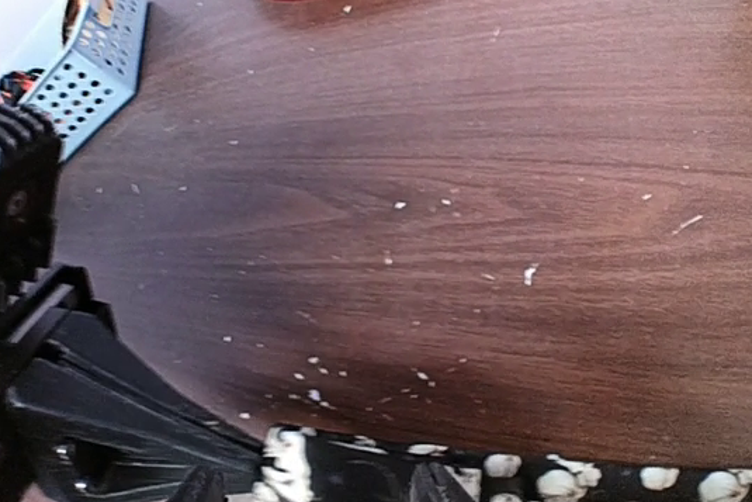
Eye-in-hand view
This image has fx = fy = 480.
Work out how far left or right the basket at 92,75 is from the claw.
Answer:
left 19.2 cm
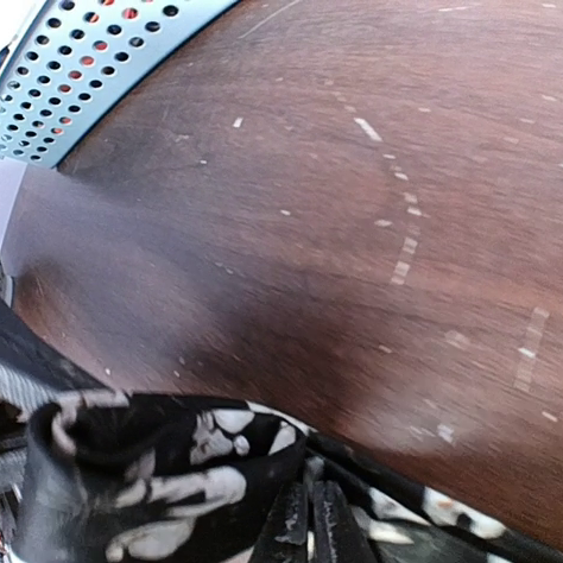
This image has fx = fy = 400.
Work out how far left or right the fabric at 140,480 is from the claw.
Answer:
left 3.0 cm
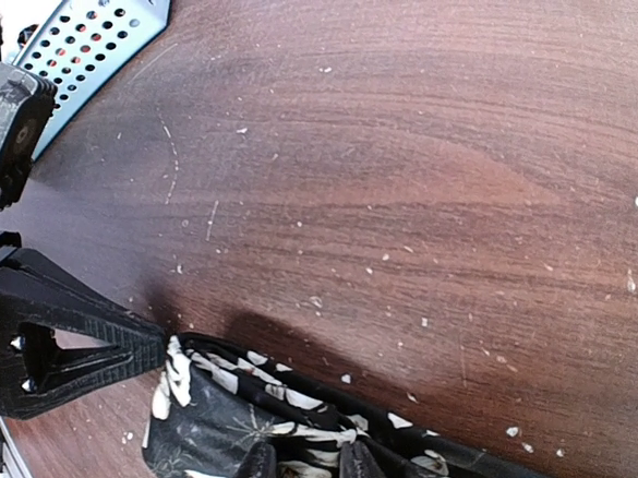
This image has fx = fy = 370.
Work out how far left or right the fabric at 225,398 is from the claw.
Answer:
left 2.3 cm
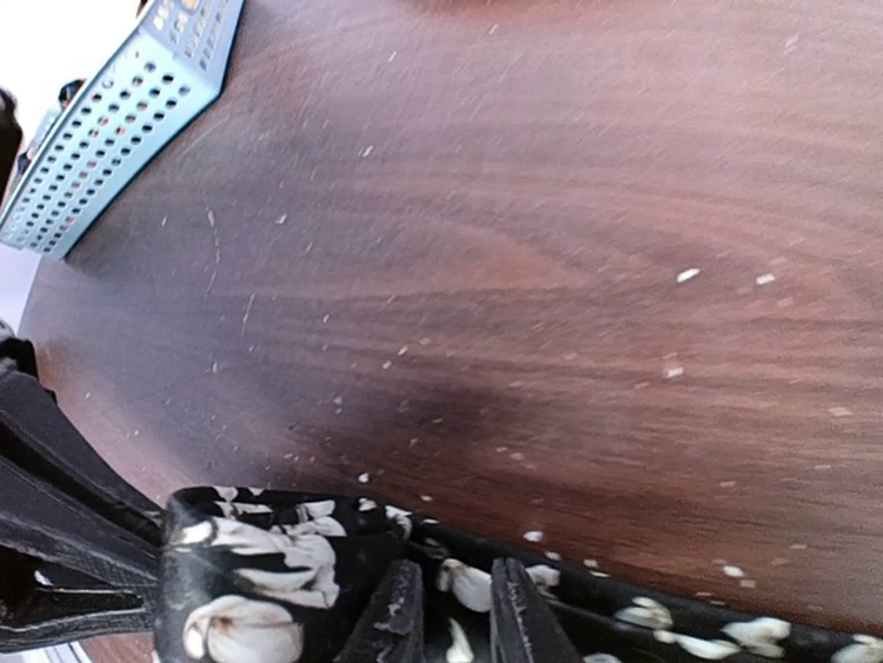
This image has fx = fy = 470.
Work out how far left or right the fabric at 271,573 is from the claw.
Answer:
left 3.2 cm
